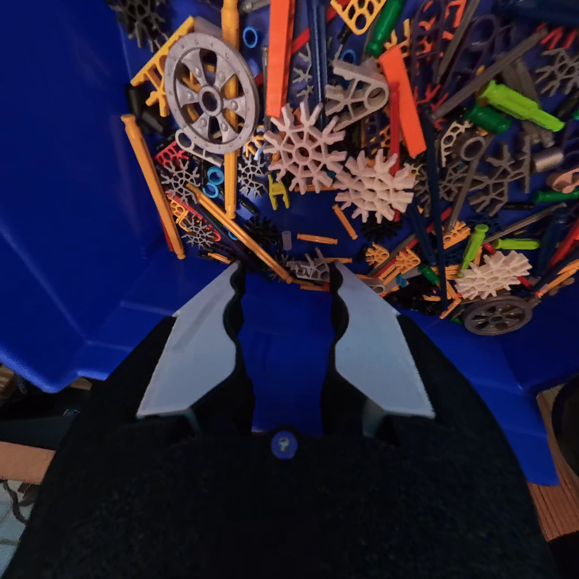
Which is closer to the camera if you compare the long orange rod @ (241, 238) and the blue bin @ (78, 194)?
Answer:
blue bin
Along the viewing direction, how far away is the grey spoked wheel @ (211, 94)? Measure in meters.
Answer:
0.104
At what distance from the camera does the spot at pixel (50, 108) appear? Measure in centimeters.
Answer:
8.0
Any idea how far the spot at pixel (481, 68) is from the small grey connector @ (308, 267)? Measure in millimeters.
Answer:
116
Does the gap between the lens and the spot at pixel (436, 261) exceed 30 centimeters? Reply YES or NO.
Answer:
NO
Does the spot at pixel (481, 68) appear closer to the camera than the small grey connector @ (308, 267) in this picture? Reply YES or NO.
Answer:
YES
